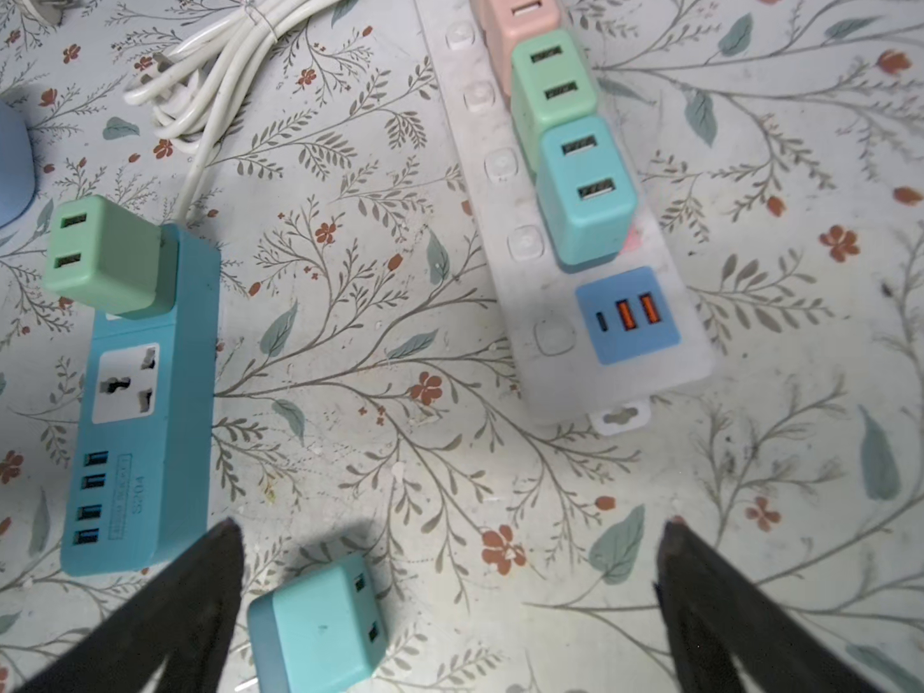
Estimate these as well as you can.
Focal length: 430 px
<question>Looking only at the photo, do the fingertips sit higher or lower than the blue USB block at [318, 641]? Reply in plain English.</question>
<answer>In the photo, the fingertips appear higher than the blue USB block at [318, 641].</answer>
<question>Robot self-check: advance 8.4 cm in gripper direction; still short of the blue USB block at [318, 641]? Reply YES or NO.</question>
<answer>NO.</answer>
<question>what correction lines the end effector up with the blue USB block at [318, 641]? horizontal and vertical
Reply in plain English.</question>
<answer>Needs 5.1 cm left and 10.1 cm down to point at the blue USB block at [318, 641].</answer>
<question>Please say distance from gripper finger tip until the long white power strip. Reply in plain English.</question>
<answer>The long white power strip is 9.9 cm away.</answer>
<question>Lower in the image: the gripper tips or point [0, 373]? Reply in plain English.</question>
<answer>In the image, the gripper tips appear lower than point [0, 373].</answer>
